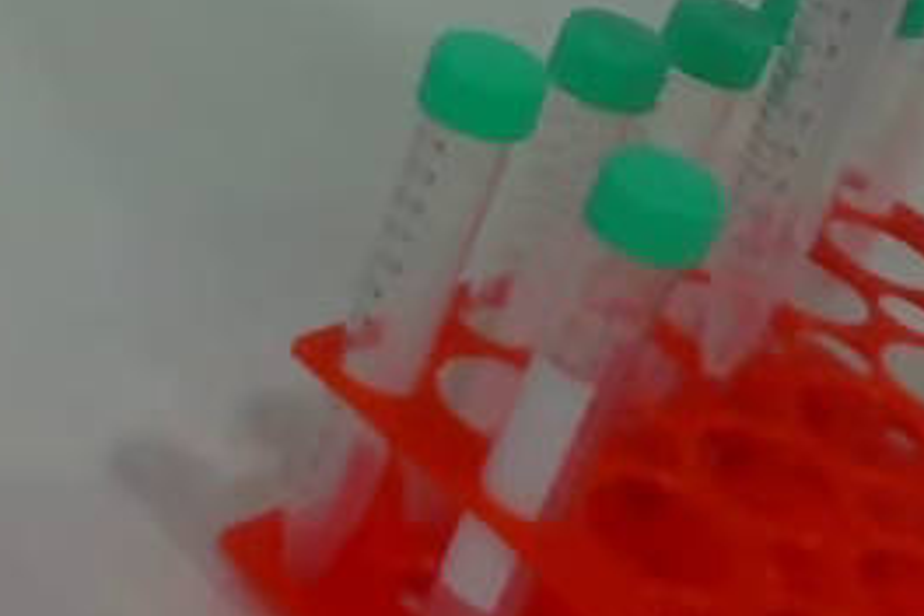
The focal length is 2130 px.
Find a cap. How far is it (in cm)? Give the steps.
Location: (656, 208)
Edges: (599, 179), (715, 237)
Span in pixels = sqrt((715 - 599)^2 + (237 - 179)^2) = 130 px
Real span ≈ 2.0 cm
Distance from the camera = focal length * real span / span in pixels = 2130 * 2.0 / 130 = 32.8 cm
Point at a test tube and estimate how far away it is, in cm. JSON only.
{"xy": [484, 78], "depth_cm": 34.9}
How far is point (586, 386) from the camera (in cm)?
34.7
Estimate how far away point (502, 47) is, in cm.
35.8
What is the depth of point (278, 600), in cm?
39.3
